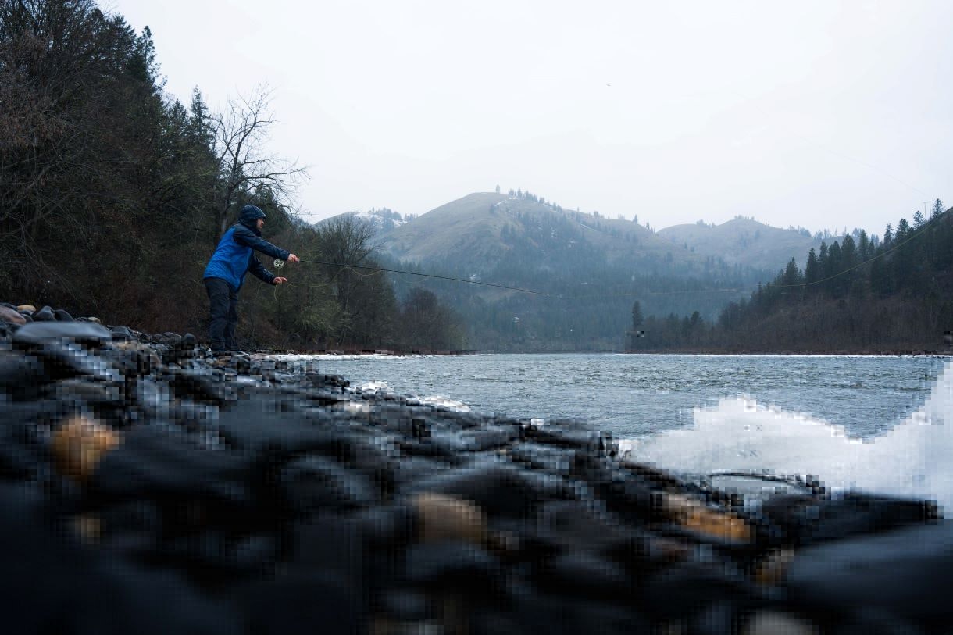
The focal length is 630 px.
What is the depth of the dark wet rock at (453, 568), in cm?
135.2
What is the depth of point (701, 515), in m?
1.791
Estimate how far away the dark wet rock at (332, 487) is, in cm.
150.2
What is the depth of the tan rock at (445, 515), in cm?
147.2
